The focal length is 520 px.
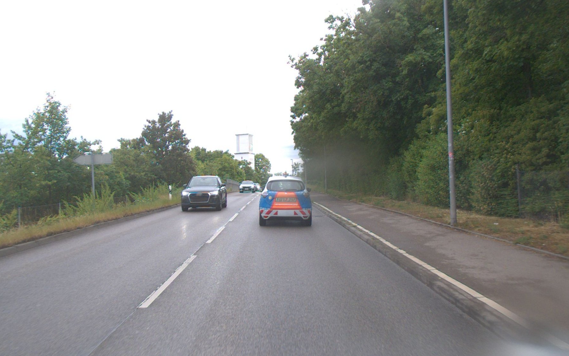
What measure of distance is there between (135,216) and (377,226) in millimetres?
9881

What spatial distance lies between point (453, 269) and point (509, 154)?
27.0 feet

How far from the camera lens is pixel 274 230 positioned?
1547cm

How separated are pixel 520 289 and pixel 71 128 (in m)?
29.1

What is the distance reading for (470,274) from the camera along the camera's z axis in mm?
7547

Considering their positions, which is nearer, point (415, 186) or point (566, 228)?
point (566, 228)

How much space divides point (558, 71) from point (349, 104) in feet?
64.1

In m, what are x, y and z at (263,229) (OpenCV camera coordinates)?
(-0.60, 1.45, 15.10)

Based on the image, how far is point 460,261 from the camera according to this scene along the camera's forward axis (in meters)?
8.50

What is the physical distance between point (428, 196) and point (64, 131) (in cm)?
2120

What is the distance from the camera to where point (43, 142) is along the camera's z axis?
29.6 metres

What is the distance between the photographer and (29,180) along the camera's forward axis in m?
28.2

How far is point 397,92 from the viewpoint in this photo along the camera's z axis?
24674 millimetres

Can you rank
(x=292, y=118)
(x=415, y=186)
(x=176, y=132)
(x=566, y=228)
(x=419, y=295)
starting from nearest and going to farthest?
1. (x=419, y=295)
2. (x=566, y=228)
3. (x=415, y=186)
4. (x=176, y=132)
5. (x=292, y=118)

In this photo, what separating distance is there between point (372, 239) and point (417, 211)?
6593mm

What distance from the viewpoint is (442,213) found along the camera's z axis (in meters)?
16.1

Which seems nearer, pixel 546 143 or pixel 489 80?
pixel 546 143

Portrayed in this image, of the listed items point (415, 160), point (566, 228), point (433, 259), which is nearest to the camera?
point (433, 259)

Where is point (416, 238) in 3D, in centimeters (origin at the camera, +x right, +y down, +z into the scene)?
(301, 132, 1170)

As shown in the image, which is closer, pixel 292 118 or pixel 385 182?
pixel 385 182

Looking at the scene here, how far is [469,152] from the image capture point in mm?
17427

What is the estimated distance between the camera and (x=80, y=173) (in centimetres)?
2980

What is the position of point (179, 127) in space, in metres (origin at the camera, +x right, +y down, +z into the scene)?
(-8.26, -3.81, 40.54)
